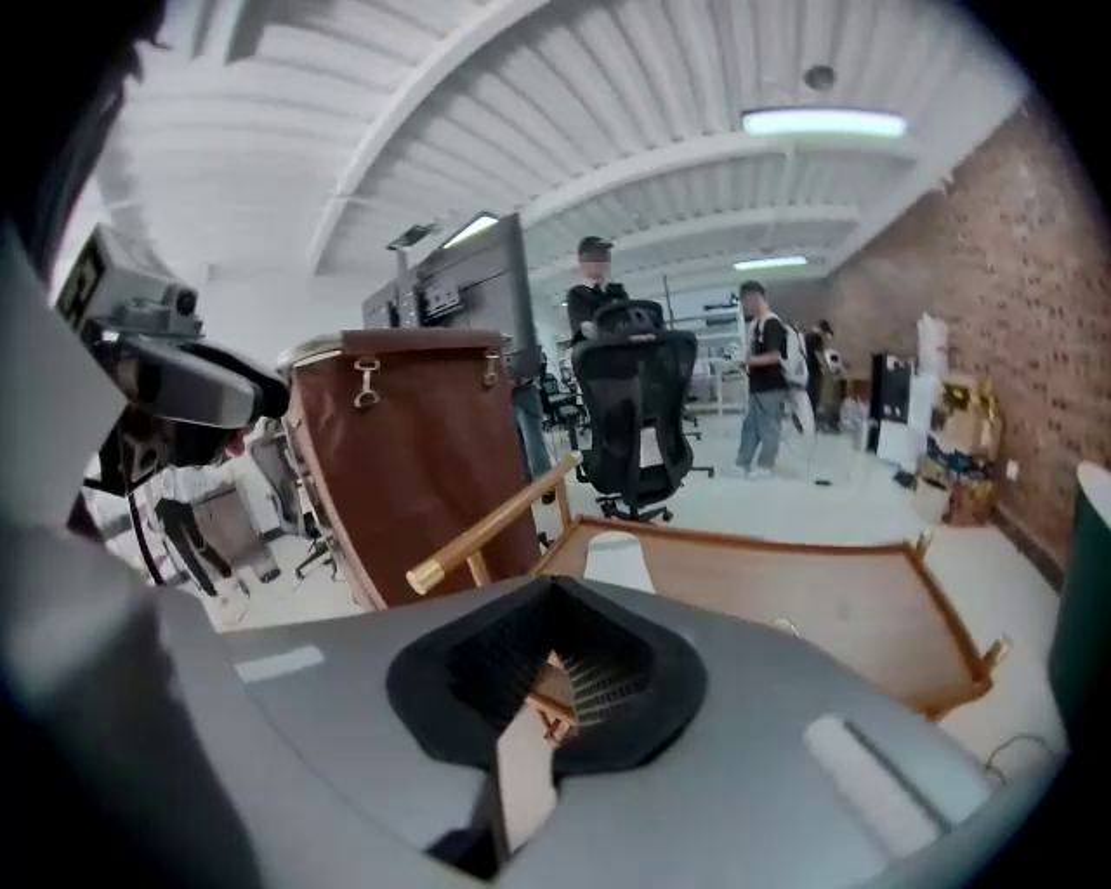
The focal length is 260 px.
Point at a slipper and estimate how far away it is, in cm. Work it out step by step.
Position in the image: (617, 561)
Edges: (587, 551), (647, 564)
Apparent span = √((647 - 587)² + (564 - 551)²) = 61 px
Actual span ≈ 10.2 cm
Distance from the camera = focal length · actual span / apparent span = 260 · 10.2 / 61 = 43.5 cm
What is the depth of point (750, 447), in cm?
192.3
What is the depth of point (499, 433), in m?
0.52
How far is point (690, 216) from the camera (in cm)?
254.4
